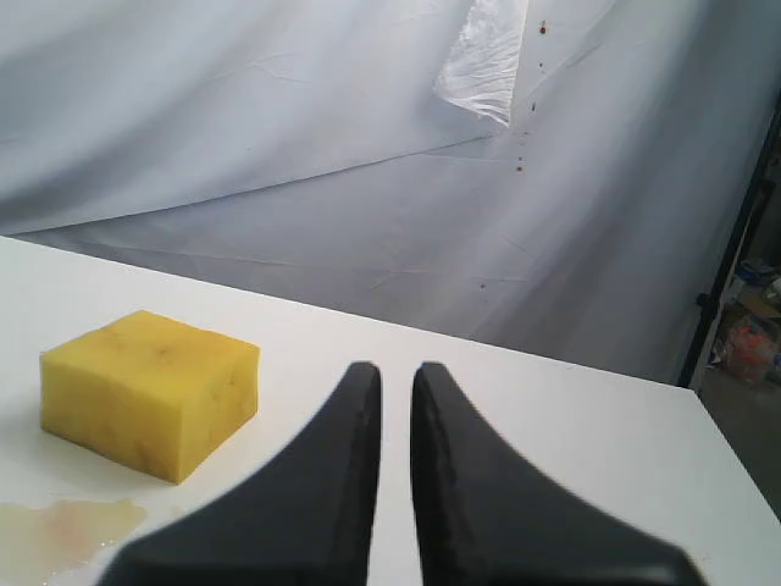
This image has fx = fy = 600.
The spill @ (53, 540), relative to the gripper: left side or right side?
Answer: left
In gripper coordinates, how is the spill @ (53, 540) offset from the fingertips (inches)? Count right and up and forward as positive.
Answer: [-7.7, -7.9, 7.1]
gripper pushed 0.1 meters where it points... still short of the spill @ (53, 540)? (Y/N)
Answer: Y
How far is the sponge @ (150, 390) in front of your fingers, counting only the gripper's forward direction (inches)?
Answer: 9.9
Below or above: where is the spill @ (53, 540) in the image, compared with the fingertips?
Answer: below
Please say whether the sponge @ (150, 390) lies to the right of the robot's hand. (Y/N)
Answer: N
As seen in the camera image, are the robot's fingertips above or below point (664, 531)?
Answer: above
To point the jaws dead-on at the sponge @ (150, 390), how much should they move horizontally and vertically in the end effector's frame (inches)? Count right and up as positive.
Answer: [-6.2, -5.6]
